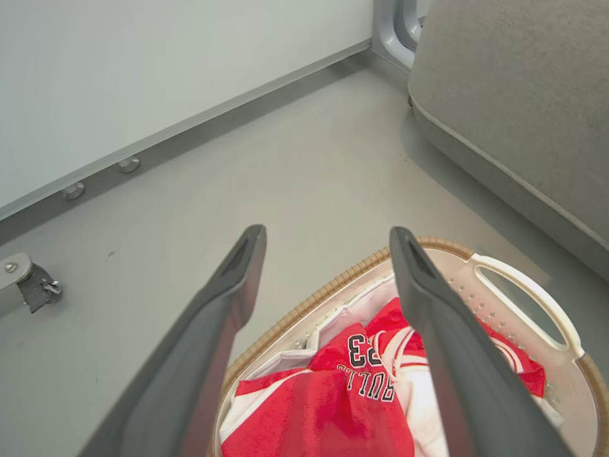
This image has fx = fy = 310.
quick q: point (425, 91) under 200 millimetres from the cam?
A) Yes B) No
B) No
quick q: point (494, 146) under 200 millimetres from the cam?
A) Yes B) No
B) No
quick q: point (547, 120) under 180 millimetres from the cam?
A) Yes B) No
B) No
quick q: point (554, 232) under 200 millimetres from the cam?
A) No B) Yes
A) No
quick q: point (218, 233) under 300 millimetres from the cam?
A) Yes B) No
B) No
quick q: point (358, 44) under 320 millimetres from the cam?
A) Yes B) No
B) No
